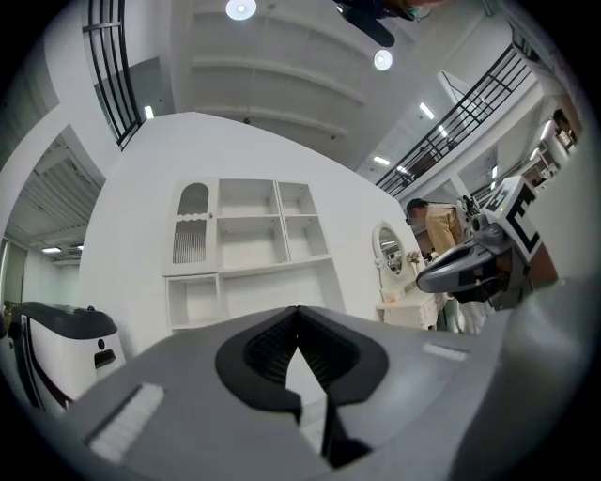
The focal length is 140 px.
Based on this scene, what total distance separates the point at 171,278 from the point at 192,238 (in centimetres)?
23.3

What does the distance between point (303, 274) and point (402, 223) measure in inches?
75.81

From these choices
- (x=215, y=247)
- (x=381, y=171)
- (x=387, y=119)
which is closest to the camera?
(x=215, y=247)

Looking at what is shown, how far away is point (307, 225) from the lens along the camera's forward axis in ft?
3.74

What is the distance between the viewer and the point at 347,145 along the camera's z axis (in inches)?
184.32

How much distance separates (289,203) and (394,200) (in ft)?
6.57

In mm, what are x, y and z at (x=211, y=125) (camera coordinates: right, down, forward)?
(-1097, -1451, 1354)

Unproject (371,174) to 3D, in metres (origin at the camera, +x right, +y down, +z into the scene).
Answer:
(3.025, -2.657, 5.149)

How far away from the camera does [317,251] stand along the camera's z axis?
104.6cm

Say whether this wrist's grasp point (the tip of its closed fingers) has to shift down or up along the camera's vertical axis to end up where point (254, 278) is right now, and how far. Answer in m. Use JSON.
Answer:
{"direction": "down", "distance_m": 0.219}

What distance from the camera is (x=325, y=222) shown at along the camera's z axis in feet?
4.36

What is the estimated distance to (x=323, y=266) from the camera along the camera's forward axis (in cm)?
101.2

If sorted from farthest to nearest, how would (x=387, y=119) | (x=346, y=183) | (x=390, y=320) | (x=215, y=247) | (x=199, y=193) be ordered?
1. (x=387, y=119)
2. (x=346, y=183)
3. (x=390, y=320)
4. (x=199, y=193)
5. (x=215, y=247)

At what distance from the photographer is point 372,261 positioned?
54.05 inches

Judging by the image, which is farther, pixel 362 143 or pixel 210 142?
pixel 362 143

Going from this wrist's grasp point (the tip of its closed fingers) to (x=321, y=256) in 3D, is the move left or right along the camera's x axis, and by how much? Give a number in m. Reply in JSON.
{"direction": "right", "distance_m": 0.145}

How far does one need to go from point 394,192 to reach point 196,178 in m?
5.51

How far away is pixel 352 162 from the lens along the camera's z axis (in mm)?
5222

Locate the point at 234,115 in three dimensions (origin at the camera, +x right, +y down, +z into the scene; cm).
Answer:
(-191.4, -374.6, 325.6)

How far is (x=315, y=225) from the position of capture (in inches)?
41.06

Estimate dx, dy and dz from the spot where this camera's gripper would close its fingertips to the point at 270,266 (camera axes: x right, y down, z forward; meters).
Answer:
(-0.154, 0.097, 0.647)

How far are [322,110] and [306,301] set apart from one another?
206.41 inches

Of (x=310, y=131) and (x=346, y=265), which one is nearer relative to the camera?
(x=346, y=265)

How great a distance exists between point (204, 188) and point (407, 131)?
6.39 metres

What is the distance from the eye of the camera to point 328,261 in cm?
95.5

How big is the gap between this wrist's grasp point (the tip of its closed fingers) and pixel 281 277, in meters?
0.92

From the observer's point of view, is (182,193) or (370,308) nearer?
(182,193)
